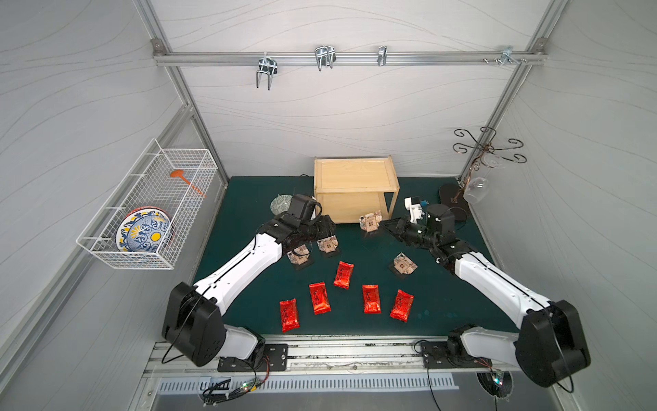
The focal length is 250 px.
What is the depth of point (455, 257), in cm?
58.7
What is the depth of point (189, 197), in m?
0.670
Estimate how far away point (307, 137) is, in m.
1.089
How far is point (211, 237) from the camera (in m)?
1.025
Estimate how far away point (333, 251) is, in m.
0.989
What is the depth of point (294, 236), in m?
0.591
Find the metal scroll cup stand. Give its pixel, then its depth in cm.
(460, 148), 87.7 cm
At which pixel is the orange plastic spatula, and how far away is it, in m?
(177, 173), 0.799 m
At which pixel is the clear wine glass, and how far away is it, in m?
(477, 187), 0.909 m
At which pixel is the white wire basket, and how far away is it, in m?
(172, 186), 0.774 m
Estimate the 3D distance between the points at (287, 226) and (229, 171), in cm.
77.0
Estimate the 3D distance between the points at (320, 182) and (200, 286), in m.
0.571
